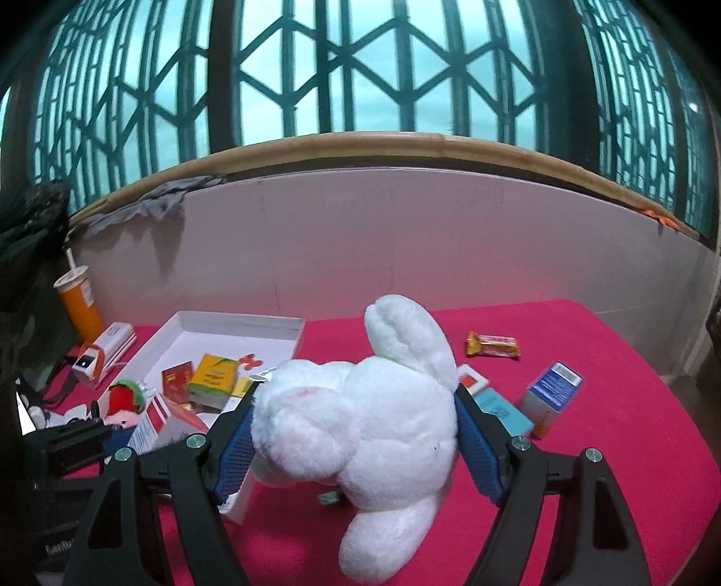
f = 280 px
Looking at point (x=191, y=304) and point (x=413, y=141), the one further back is point (x=191, y=304).
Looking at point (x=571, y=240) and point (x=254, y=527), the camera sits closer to point (x=254, y=527).
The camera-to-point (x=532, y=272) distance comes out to 47.2 cm.
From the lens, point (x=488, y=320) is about 45.8 cm away.
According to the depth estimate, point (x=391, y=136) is 37.8 cm from the camera.
